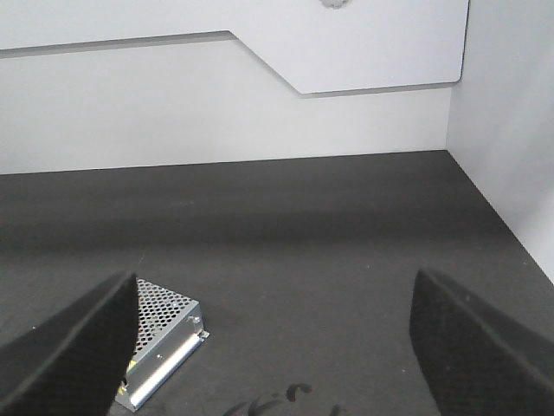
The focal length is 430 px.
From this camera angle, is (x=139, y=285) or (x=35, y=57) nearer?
(x=139, y=285)

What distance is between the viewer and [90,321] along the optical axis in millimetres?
89

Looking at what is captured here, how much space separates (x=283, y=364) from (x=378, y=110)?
1.677ft

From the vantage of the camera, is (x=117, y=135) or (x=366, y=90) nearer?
(x=366, y=90)

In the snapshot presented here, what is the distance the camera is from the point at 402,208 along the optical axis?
615mm

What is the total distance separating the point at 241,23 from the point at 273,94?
128mm

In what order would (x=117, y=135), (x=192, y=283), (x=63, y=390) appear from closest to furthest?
(x=63, y=390) < (x=192, y=283) < (x=117, y=135)

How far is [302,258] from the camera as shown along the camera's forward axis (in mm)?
528

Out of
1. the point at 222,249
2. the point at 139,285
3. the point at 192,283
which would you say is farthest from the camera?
the point at 222,249

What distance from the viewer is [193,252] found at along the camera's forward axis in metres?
0.563

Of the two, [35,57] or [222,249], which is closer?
[222,249]

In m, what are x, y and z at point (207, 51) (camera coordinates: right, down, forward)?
(-0.116, -0.242, 0.729)

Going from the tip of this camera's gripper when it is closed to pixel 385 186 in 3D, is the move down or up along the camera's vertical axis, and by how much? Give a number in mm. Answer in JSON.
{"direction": "up", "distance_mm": 42}

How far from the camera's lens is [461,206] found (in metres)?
0.603

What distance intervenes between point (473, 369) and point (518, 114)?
510 millimetres

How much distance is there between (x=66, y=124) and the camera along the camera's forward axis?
81.3 cm

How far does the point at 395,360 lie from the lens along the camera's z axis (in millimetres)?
382

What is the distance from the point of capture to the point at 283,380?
375mm

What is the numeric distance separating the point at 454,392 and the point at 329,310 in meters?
0.357

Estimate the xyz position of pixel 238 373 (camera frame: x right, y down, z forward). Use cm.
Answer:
(-3.3, 16.1, 38.5)

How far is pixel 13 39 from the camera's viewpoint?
0.728 metres

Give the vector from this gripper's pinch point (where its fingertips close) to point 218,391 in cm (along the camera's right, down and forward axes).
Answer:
(-4.9, 14.0, 25.1)

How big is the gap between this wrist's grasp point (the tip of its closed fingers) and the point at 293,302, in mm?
352

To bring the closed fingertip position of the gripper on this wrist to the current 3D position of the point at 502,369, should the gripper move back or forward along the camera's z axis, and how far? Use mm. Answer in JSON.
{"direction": "back", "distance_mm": 42}

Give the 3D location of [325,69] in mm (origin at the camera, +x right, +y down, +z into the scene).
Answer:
(82, -207, 713)

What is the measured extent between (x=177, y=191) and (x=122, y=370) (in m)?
0.644

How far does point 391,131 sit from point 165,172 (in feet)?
1.396
